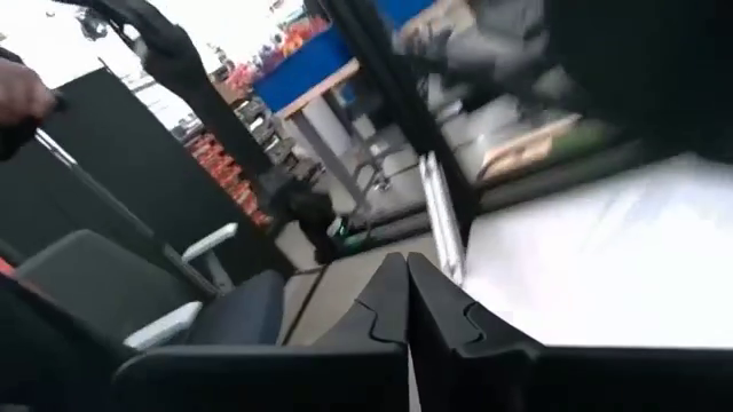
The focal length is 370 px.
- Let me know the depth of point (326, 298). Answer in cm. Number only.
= 207
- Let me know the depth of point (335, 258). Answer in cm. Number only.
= 60
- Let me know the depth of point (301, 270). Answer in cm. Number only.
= 254
